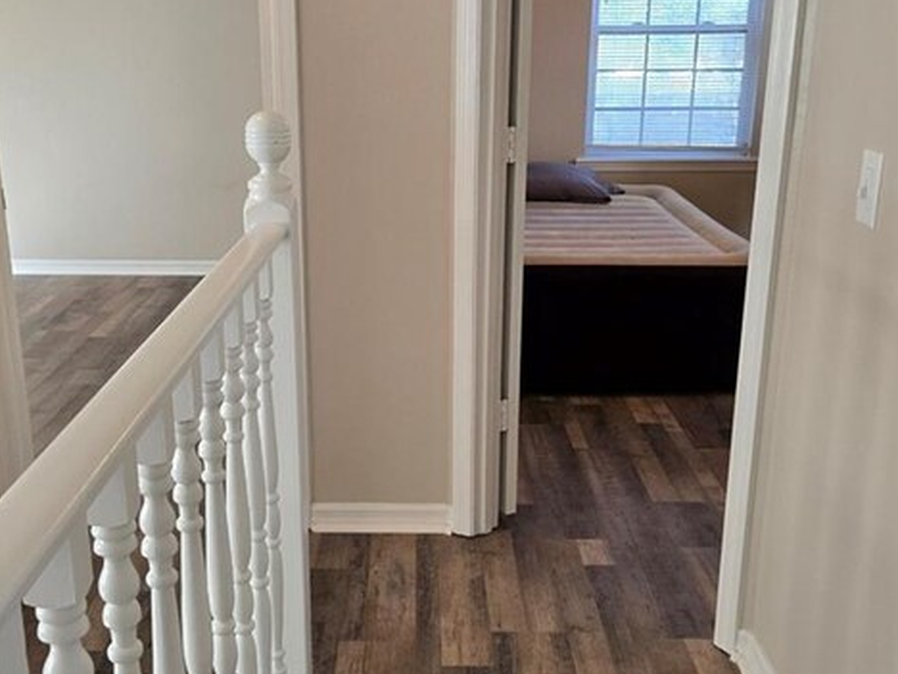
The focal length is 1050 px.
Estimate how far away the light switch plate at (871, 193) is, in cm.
179.7
